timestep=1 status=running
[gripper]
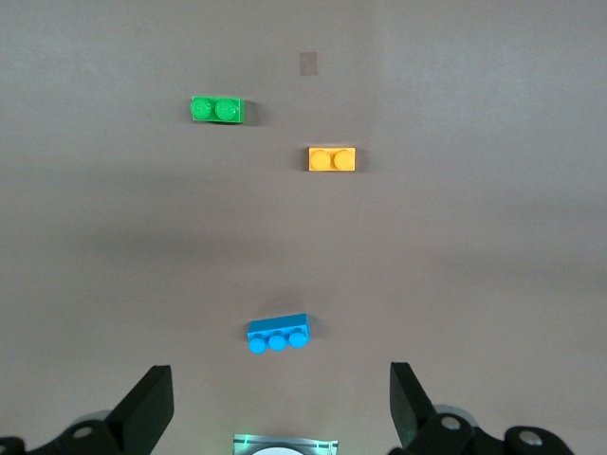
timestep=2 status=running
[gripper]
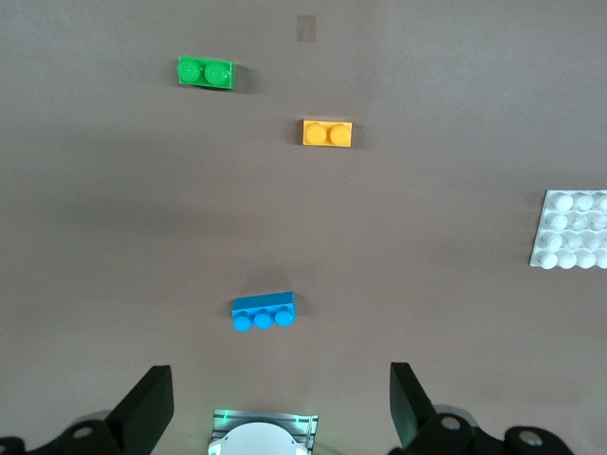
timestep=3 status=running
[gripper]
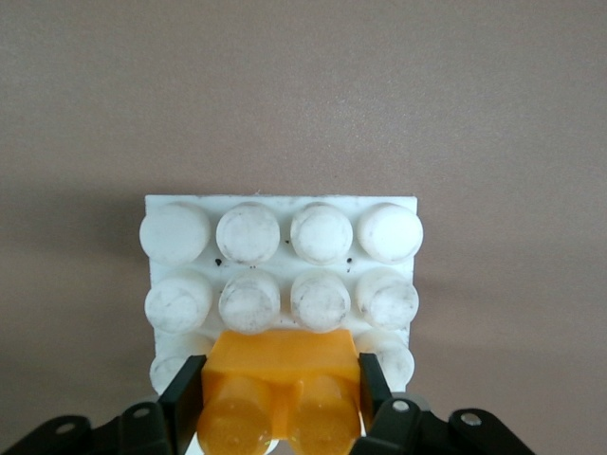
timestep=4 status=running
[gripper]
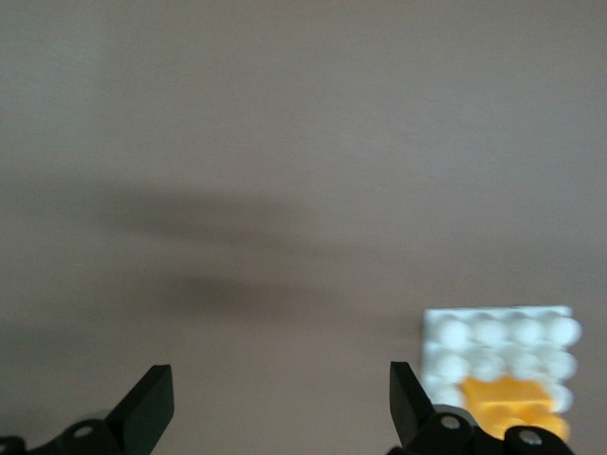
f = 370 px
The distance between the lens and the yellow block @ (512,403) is 30 cm.
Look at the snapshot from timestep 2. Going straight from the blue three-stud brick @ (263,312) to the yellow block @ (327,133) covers 28 cm.
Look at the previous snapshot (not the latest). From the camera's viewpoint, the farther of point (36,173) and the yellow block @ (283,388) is point (36,173).
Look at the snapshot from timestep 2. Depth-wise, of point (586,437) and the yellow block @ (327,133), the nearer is the yellow block @ (327,133).
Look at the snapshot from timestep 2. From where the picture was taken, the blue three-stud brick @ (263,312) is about 56 cm away.
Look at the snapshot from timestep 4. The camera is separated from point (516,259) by 32 cm.
